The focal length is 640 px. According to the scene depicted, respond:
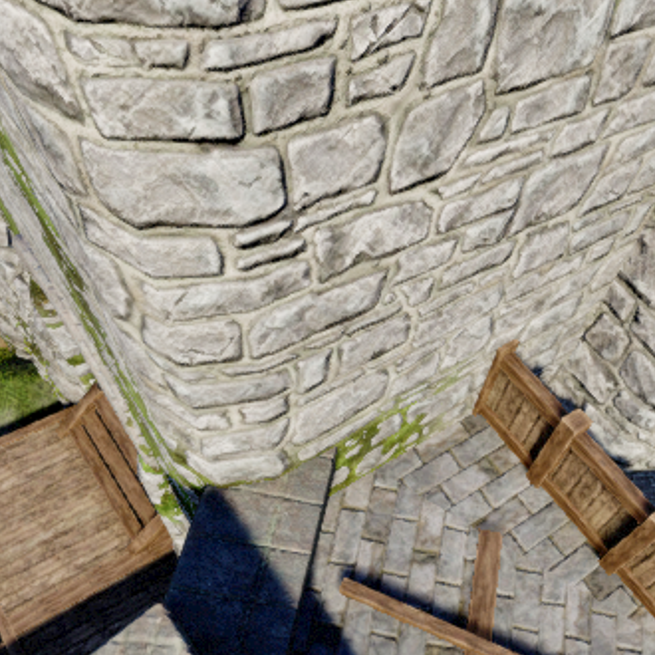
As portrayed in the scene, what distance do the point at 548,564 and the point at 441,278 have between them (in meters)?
3.34

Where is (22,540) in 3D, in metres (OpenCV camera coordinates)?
(-4.53, 3.31, 10.12)

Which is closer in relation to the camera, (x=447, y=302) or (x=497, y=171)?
(x=497, y=171)

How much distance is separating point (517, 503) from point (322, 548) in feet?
6.97

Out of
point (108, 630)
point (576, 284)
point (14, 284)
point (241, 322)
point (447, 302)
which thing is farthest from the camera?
point (14, 284)

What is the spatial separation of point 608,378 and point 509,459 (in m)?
1.67

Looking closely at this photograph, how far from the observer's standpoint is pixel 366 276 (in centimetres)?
411

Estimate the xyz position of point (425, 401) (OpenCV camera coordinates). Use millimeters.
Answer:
(968, 733, 6073)

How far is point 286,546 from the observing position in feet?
16.5

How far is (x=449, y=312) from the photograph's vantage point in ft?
16.6

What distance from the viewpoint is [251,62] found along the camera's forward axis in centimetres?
274

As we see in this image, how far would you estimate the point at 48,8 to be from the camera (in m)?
2.57

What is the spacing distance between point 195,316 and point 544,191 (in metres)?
2.58

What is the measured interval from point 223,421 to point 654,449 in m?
5.40

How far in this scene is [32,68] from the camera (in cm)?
287

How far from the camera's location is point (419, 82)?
128 inches

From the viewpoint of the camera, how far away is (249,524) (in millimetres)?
5156

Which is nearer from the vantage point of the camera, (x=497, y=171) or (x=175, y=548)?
(x=497, y=171)

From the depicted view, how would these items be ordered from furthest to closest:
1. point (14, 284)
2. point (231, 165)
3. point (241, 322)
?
point (14, 284) → point (241, 322) → point (231, 165)

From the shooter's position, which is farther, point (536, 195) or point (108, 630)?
point (108, 630)

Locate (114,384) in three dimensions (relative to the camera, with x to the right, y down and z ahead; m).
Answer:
(-2.20, 0.67, 7.26)

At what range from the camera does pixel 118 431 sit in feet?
35.1

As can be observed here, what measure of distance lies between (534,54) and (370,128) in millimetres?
1050
